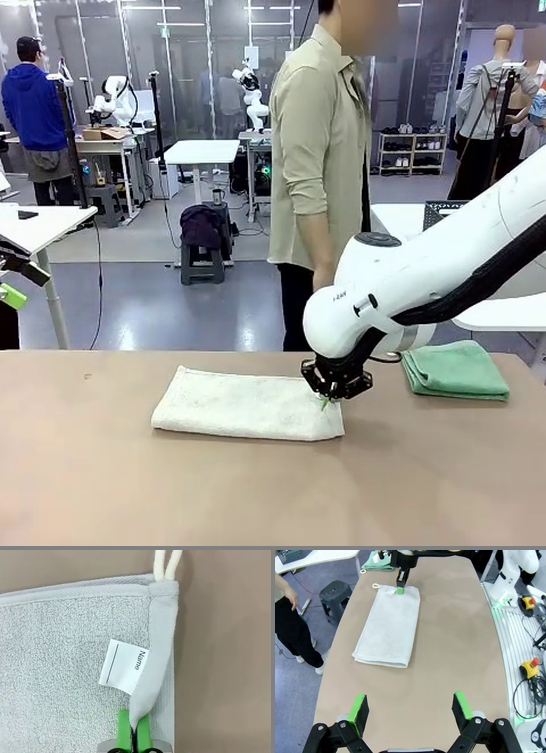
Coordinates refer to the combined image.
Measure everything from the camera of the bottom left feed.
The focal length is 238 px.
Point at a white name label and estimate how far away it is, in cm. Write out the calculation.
Position in the image: (124, 665)
Opposite edges: (116, 688), (130, 644)
Apparent size = √((130 − 116)² + (688 − 644)²) = 46 px
Actual size ≈ 3.1 cm
Distance from the camera = focal length × actual size ÷ apparent size = 238 × 3.1 ÷ 46 = 16.0 cm
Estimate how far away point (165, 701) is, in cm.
15.4
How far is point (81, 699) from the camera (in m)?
0.17
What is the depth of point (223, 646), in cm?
14.5
